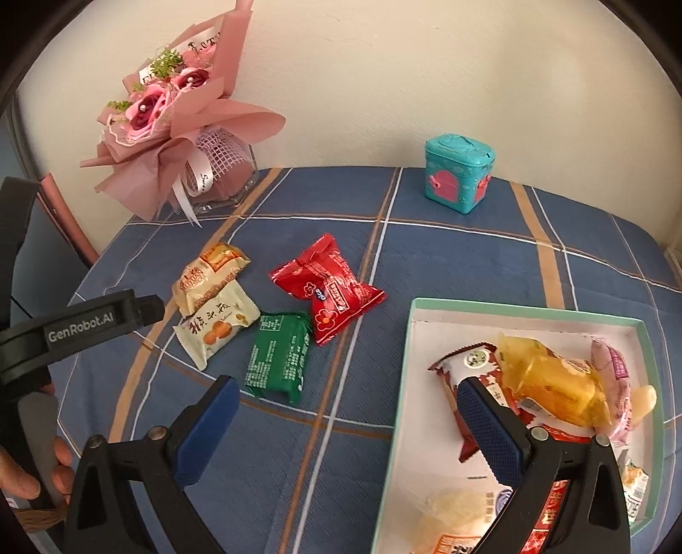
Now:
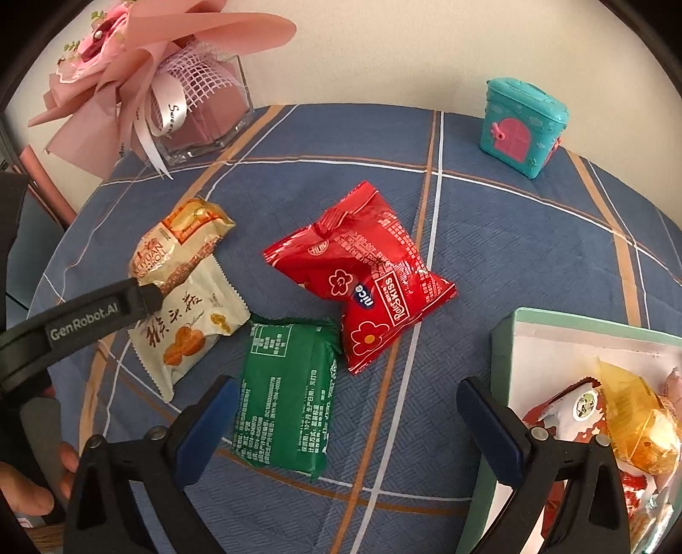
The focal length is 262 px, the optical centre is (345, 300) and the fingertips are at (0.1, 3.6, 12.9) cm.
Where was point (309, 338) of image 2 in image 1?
[293, 321]
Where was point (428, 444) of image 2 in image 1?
[366, 388]
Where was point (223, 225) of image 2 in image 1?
[243, 261]
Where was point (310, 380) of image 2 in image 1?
[292, 341]
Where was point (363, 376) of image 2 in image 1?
[325, 346]
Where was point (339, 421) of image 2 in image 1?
[310, 372]
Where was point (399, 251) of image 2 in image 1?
[339, 271]
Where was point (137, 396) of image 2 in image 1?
[175, 370]
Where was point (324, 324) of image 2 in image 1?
[302, 314]
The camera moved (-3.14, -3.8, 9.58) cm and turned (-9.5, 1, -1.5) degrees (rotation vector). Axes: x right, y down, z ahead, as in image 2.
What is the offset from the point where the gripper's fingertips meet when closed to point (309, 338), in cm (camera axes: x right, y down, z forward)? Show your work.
Match in image 1: (293, 321)
Lens distortion: small
With the camera's turn undone = (293, 321) rotated by (9.5, -1, 1.5) degrees = (288, 276)
Shift in y = 276 − 338 = -62 px
Pixels from centre = 276 − 300 = -24 px
Depth = (focal length × move down − pixels from centre × move ahead) / shift = (262 × (-3.8) − (-24) × 9.58) / (-62) = (-995.6 − (-229.92)) / (-62) = -765.68 / (-62) = 12.3 cm
Right of the camera = (x − centre x) × depth / focal length = (309 − 345) × 12.3 / 262 = -1.7 cm
Down from the camera = (y − centre y) × depth / focal length = (338 − 300) × 12.3 / 262 = 1.8 cm
From the fingertips = (right, down, depth) − fingertips = (-1.7, 1.8, 12.3) − (0.1, 3.6, 12.9) = (-1.8, -1.8, -0.6) cm
Is that point where the fingertips would close? no
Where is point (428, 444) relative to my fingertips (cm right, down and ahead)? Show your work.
Match in image 1: (366, 388)
Lens distortion: too large to triangulate
Depth ≈ 11.5 cm
Right of the camera ≈ 4.2 cm
Down from the camera ≈ 7.4 cm
From the fingertips = (right, down, depth) − fingertips = (4.2, 7.4, 11.5) − (0.1, 3.6, 12.9) = (4.1, 3.8, -1.4) cm
Is that point where the fingertips would close? no
